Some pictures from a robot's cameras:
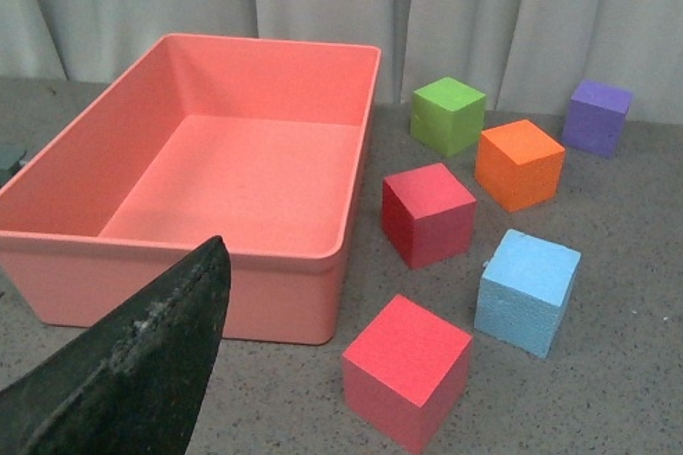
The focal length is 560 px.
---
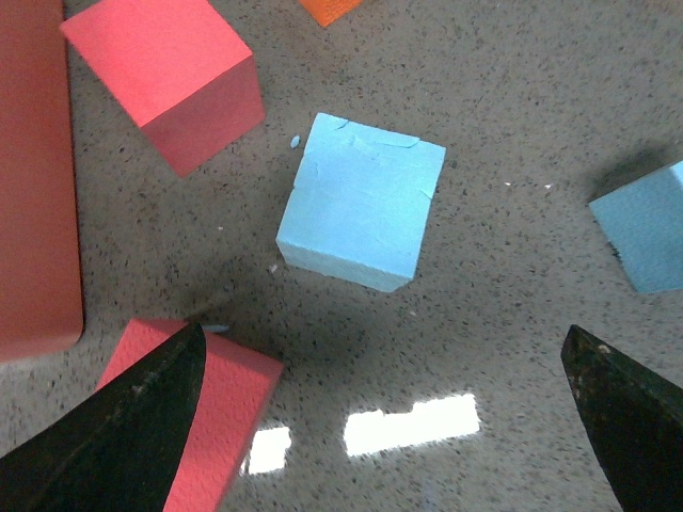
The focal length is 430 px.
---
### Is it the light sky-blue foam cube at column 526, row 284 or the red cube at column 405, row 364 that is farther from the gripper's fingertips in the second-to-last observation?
light sky-blue foam cube

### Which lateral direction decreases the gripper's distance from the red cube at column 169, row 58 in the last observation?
left

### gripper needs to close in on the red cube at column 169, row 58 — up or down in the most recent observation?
up

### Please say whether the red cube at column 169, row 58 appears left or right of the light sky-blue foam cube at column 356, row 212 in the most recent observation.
left

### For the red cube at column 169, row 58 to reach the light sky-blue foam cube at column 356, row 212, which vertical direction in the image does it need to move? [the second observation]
down

